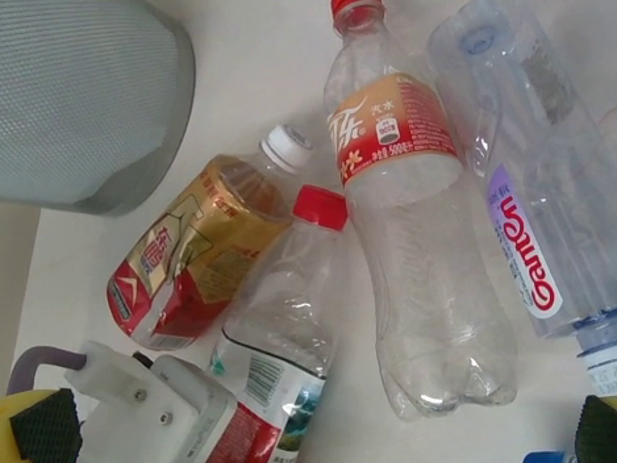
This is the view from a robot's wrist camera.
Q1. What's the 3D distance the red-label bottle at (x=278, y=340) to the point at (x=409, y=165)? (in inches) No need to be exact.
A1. 5

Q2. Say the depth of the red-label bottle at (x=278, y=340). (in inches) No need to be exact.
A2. 12

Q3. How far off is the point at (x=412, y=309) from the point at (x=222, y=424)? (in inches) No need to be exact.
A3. 5

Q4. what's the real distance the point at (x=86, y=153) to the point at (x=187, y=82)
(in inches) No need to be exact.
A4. 4

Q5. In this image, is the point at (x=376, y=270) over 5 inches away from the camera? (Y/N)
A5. Y

